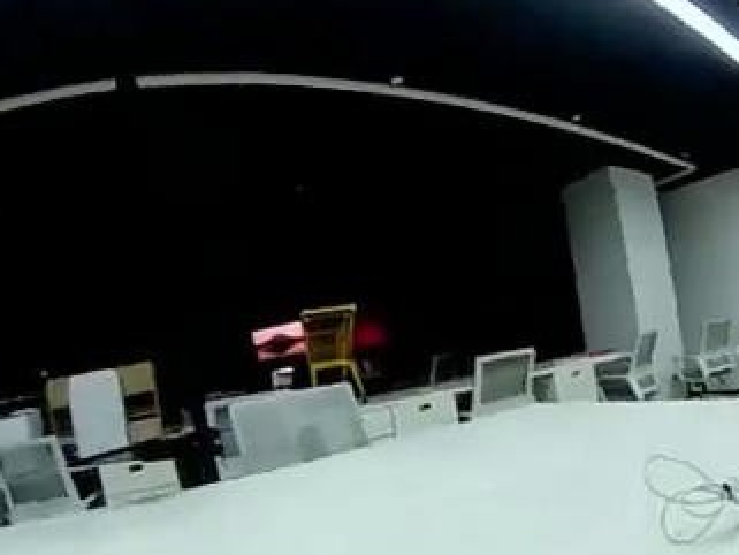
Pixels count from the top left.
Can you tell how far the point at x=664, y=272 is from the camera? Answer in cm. roughly 408.6 cm
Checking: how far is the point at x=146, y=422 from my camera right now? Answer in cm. roughly 277.6 cm
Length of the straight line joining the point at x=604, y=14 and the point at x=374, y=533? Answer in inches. roughly 125.7 in
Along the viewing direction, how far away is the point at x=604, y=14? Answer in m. roughly 2.551 m
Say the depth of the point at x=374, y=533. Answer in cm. roughly 50.4 cm
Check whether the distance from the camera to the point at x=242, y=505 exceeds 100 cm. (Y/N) N
